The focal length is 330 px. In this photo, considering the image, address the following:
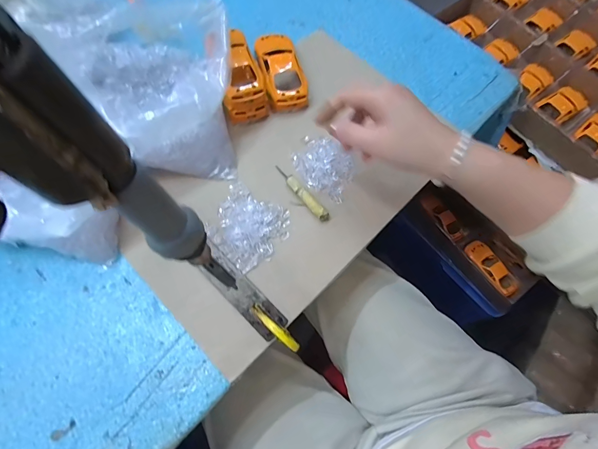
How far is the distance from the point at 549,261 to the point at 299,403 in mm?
315

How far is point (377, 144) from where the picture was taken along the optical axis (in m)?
0.298

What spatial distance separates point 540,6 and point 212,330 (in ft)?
3.042

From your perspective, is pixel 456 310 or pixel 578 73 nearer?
pixel 578 73

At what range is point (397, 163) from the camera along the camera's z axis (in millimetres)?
296

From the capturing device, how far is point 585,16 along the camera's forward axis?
0.674 m

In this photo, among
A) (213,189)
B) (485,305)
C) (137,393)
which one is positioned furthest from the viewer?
(485,305)

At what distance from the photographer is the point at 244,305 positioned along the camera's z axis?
33.4cm

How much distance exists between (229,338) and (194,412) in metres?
0.068

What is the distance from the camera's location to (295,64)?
0.436 m

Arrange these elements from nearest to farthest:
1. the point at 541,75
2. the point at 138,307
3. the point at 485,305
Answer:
1. the point at 138,307
2. the point at 541,75
3. the point at 485,305

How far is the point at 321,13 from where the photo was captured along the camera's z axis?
1.679 ft

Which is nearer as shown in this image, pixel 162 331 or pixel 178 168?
pixel 162 331

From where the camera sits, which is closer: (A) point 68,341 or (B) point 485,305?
(A) point 68,341

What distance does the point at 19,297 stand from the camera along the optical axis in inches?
12.90

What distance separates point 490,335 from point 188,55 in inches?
34.24

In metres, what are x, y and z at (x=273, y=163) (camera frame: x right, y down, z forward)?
(-0.031, -0.075, 0.406)

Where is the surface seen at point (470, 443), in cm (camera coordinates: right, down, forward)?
(15.1, 19.2, 28.8)

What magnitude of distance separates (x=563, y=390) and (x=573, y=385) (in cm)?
2.7

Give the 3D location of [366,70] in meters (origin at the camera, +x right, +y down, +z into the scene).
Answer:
(0.096, -0.220, 0.467)

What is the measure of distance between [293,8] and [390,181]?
0.337 metres

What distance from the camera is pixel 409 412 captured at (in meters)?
0.411

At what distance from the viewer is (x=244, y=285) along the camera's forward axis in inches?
13.43
